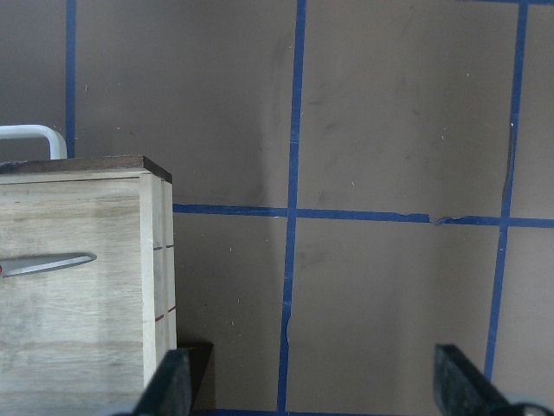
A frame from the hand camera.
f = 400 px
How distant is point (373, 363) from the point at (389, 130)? About 26.5 centimeters.
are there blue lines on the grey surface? yes, they form a grid
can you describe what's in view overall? a dark grey surface fills most of the view, with blue lines crossing it in a grid. on the left there's a pale wooden box-like object with a pointed silvery thing lying on it and a white curved bar behind it. dark gripper fingers poke in at the bottom edge.
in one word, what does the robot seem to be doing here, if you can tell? unclear
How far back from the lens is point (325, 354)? About 46.2 centimeters.
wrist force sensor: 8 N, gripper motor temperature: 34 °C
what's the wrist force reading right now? the wrist force sensor reads 8 N.
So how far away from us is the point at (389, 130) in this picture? About 43.6 centimeters.
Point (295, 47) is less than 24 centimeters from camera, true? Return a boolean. False
